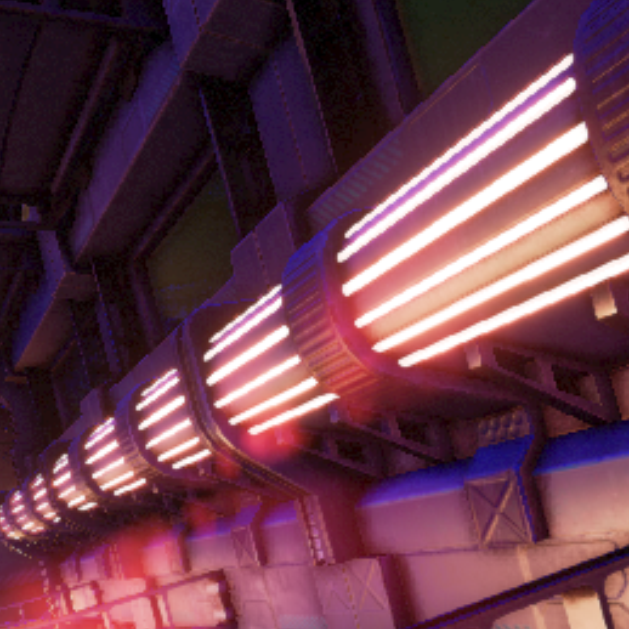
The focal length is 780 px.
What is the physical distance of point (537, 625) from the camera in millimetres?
4069

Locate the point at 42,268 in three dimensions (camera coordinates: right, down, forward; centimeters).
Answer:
(-380, -58, 1076)

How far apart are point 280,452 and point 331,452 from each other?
36 cm

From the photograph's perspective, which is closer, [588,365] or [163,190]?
[588,365]

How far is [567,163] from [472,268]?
1.76 feet

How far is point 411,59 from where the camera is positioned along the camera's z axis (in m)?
5.63

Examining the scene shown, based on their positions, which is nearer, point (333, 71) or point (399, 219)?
point (399, 219)

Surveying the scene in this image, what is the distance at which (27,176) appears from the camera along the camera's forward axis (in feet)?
30.1

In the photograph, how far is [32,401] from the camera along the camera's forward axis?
536 inches

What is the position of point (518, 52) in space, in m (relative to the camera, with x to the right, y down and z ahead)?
(0.87, -1.10, 3.99)

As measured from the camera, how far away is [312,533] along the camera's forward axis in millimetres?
5366

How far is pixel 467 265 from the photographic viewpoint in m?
3.14

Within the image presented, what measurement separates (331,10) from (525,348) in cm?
321

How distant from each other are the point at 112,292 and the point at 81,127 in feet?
8.18

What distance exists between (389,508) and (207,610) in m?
3.71

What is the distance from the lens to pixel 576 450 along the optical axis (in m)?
3.89

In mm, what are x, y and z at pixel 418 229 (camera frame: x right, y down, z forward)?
(393, -297, 3346)

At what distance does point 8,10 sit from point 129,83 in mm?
1520

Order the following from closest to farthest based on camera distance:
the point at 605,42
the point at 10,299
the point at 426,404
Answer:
the point at 605,42 < the point at 426,404 < the point at 10,299

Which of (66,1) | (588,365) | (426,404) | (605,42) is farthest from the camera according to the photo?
(66,1)

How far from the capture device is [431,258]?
331 cm

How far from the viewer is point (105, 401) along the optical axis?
31.2ft

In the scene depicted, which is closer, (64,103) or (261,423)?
(261,423)
